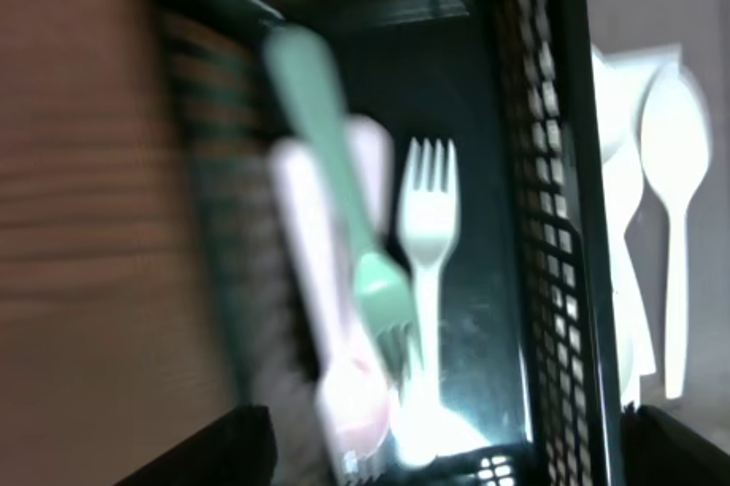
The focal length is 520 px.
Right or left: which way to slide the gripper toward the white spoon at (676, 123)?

right

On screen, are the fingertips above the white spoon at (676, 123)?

no

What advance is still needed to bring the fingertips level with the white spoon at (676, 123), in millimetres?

approximately 176 millimetres

